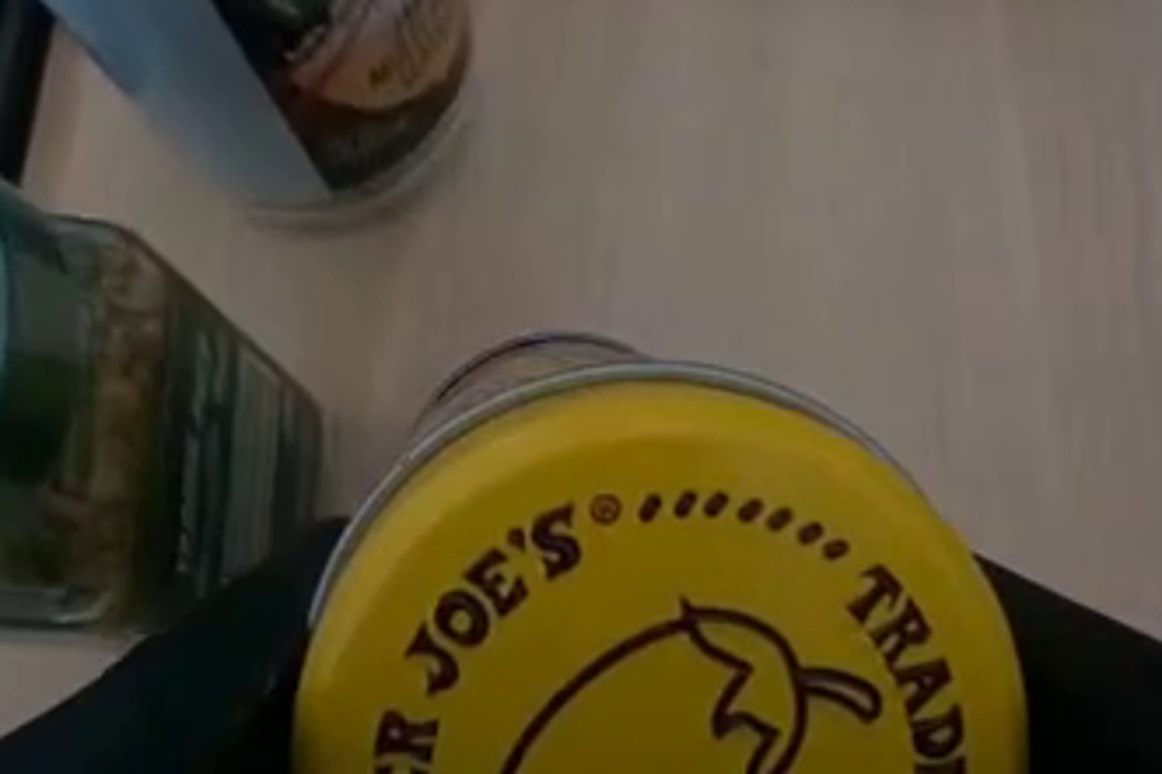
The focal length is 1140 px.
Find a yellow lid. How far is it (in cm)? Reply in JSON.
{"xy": [666, 712], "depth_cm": 6.8}
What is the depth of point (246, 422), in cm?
14.4
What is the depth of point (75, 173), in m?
0.367
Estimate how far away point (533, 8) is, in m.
0.202
